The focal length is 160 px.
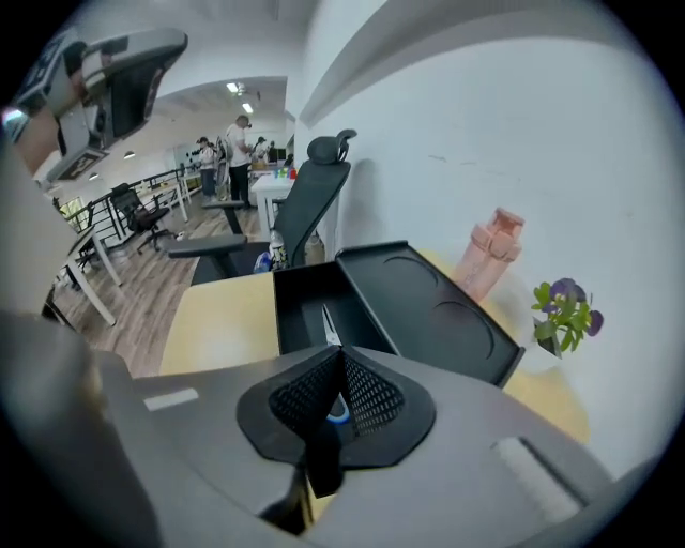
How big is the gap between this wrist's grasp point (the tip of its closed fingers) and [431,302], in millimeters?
136

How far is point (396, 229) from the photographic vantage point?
0.60 m

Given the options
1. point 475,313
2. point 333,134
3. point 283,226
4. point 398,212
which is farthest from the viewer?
point 333,134

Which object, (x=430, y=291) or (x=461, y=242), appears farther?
(x=461, y=242)

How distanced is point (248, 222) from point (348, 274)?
91.69 inches

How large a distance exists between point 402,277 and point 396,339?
9.4 centimetres

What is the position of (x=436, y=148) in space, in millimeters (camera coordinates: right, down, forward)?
(256, -338, 359)

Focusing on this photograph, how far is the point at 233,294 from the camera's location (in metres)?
0.23

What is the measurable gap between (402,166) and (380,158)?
0.15 meters

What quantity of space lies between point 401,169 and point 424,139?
0.14m

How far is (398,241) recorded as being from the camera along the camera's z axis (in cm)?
26.6

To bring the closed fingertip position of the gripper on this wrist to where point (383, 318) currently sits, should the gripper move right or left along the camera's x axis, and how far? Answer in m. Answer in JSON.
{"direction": "right", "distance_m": 0.046}

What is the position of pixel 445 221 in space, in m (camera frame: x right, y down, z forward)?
(0.278, -0.130, 0.397)

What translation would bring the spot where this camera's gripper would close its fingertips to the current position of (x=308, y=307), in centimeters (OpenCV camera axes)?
(-4.7, 0.6, 12.6)

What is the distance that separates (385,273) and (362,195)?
0.71 metres

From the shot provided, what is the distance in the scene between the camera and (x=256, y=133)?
12.589 feet

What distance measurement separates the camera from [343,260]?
0.22 metres

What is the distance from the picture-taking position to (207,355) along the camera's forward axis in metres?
0.15

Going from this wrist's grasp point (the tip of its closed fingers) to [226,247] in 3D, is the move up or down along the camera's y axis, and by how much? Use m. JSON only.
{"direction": "up", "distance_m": 0.107}

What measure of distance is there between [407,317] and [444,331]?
0.146 feet

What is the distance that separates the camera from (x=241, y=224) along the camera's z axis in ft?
6.31

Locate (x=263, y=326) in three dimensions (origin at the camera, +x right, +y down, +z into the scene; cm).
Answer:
(-11.0, 8.0, 19.8)

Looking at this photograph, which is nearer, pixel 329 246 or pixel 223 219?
pixel 329 246

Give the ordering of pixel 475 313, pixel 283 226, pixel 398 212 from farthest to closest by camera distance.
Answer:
pixel 283 226 > pixel 398 212 > pixel 475 313

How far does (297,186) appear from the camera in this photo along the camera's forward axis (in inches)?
30.53

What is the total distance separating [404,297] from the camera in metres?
0.18

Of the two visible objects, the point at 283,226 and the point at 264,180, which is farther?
the point at 264,180
